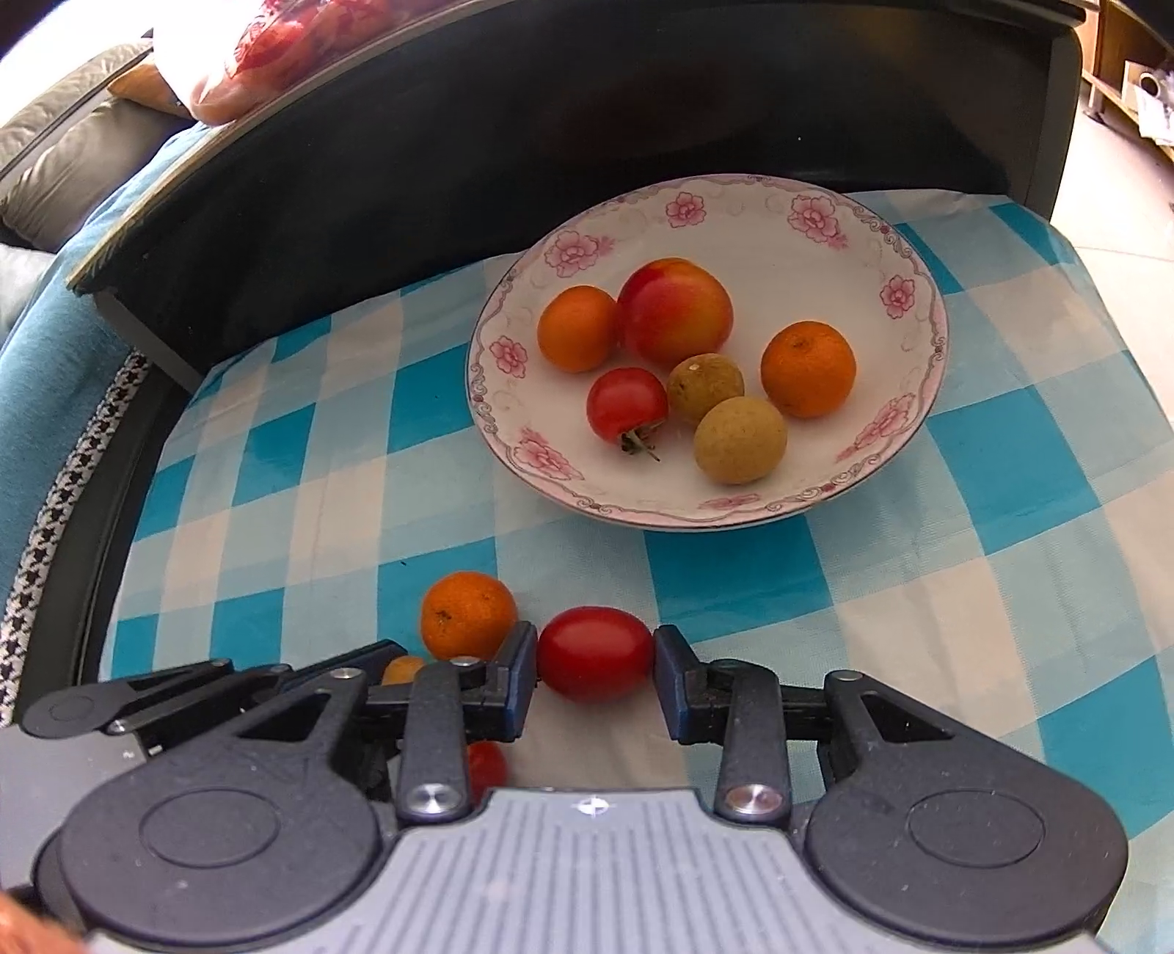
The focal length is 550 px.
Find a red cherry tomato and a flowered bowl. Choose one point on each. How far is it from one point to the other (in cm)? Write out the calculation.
Red cherry tomato: pixel (595, 654), depth ≈ 13.3 cm
Flowered bowl: pixel (844, 282), depth ≈ 19.4 cm
Difference in the image plane ≈ 16.6 cm
Depth difference = 19.4 - 13.3 = 6.1 cm
Total distance = √(difference in the image plane² + depth difference²) = √(16.6² + 6.1²) = 17.7 cm
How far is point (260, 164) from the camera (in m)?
0.20
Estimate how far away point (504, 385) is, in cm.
20.9
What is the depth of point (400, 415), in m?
0.26
